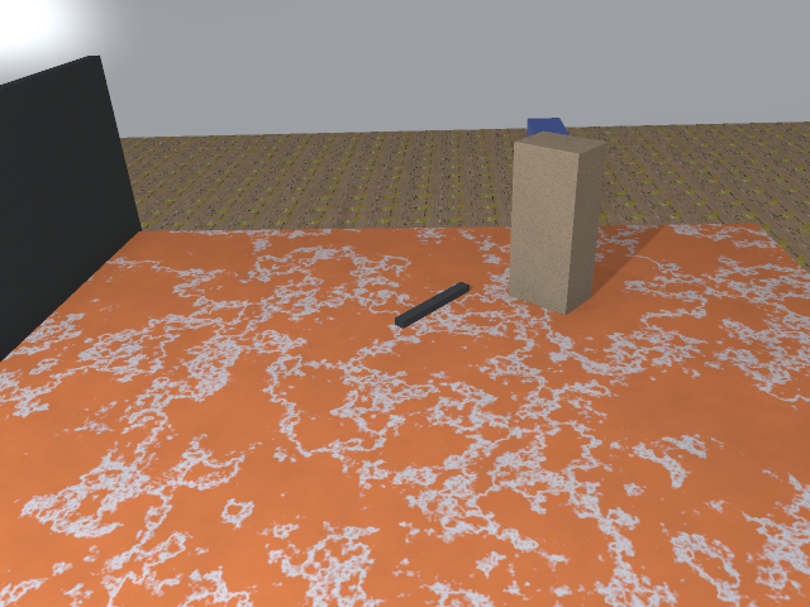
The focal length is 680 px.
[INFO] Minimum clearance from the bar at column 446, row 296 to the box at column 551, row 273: 5.6 cm
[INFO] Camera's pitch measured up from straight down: 62°
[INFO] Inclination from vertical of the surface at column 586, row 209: 0°
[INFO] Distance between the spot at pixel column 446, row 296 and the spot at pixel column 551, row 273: 14.6 cm
